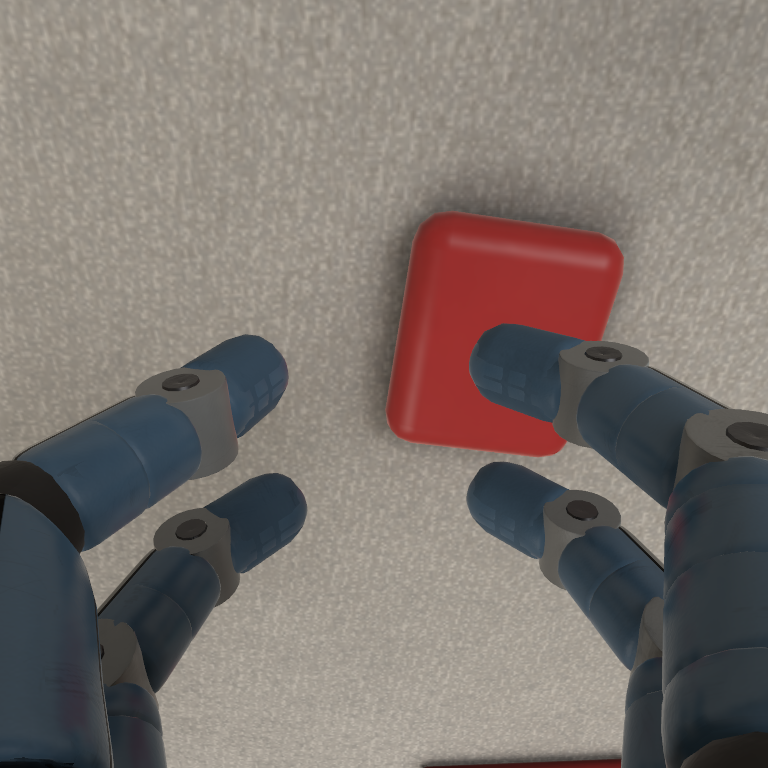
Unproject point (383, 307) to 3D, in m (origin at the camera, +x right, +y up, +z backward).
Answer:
(0.000, 0.029, -0.215)

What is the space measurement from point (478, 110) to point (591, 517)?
13.8 cm

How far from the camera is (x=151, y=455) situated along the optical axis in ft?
0.294

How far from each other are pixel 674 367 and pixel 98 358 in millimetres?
232

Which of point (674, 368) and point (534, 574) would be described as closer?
point (674, 368)

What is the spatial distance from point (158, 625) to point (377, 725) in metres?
0.270

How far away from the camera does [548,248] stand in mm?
185

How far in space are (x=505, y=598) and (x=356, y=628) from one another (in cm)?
7.8

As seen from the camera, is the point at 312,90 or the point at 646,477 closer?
the point at 646,477

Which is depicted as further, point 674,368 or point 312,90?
point 674,368

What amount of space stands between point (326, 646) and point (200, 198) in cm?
22.7

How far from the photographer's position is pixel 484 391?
12.2 cm

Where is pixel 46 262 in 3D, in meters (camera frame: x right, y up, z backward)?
(-0.125, 0.045, -0.206)

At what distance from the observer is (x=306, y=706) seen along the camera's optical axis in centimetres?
31.3

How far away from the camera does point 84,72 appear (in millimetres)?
181

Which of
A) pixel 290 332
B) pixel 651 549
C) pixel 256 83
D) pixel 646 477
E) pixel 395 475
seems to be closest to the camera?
pixel 646 477

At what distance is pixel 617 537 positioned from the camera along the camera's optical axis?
0.372ft

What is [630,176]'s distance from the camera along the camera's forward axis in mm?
197

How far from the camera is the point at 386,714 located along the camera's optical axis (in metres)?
0.317

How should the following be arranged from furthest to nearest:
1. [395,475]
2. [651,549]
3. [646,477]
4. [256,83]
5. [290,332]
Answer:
[651,549] → [395,475] → [290,332] → [256,83] → [646,477]

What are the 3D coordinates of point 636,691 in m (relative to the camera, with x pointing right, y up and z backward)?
(0.040, -0.048, -0.088)

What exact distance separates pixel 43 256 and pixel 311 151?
106 millimetres

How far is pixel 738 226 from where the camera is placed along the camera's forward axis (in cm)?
20.4
